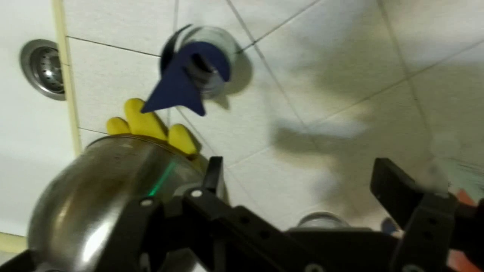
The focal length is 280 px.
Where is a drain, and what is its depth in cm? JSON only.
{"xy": [43, 70], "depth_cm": 46.4}
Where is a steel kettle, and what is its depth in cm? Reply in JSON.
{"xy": [114, 200], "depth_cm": 23.8}
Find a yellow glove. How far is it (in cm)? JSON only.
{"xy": [142, 120], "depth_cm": 30.8}
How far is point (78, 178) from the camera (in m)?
0.25
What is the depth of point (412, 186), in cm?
12.6
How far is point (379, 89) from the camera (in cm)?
27.8
